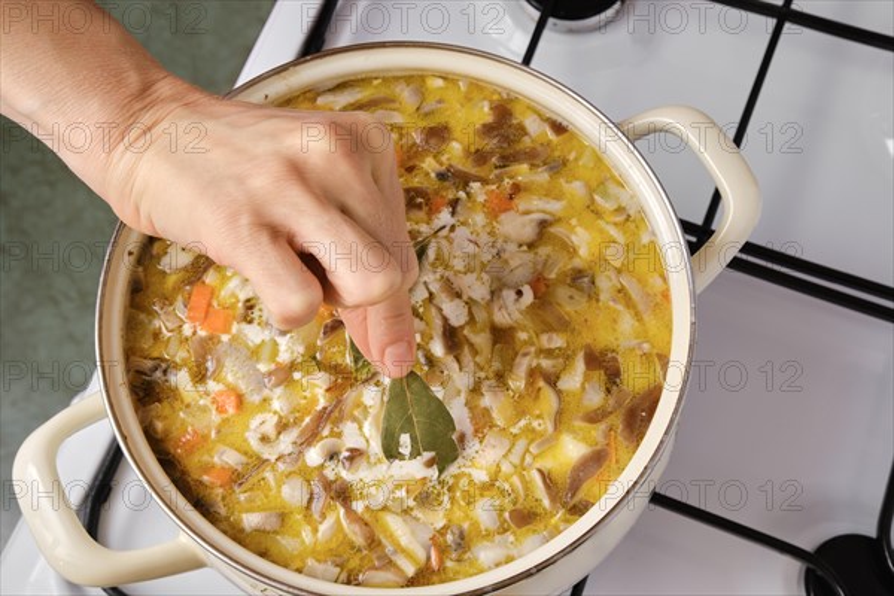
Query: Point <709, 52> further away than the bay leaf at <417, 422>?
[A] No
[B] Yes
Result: [B]
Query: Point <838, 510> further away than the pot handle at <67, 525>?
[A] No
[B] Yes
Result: [B]
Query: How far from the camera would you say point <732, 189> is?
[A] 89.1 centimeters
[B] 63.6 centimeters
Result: [B]
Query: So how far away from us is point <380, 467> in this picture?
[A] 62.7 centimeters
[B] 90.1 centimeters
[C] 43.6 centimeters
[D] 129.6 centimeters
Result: [A]
